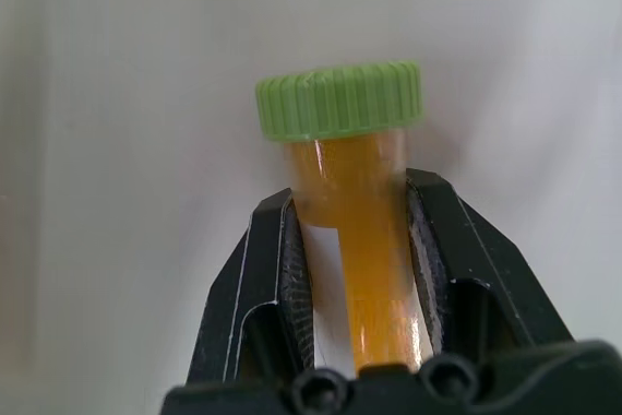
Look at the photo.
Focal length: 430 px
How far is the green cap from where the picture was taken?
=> 0.08 m.
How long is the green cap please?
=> 0.03 m.
